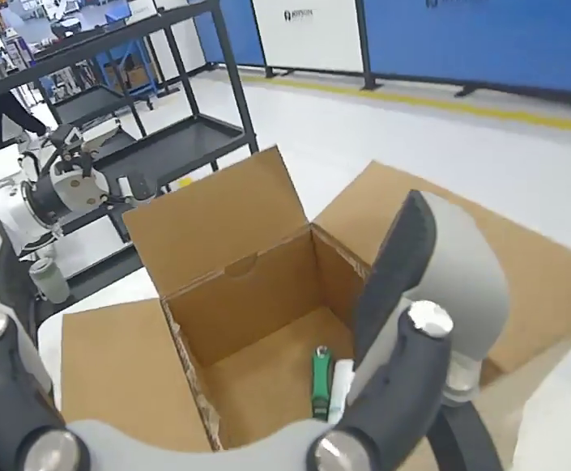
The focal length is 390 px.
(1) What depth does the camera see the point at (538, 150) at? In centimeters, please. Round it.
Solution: about 197 centimeters
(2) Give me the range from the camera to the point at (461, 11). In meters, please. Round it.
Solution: about 2.27 meters
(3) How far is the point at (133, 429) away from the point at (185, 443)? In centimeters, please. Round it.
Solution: about 5 centimeters
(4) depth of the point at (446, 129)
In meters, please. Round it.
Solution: about 2.30 meters
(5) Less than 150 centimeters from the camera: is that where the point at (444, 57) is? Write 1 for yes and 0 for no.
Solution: 0
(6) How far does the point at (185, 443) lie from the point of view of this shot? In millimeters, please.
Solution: about 346 millimeters
